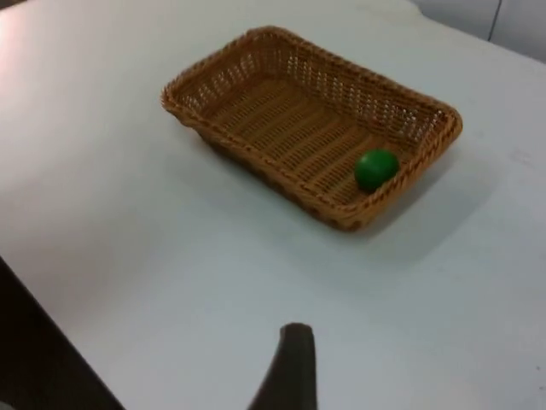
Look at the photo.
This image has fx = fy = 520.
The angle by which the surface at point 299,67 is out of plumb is 13 deg.
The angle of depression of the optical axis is 46 deg.
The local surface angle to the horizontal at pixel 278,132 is 0 deg.
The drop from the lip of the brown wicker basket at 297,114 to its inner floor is 0.055 meters.
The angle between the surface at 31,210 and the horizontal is 0 deg.
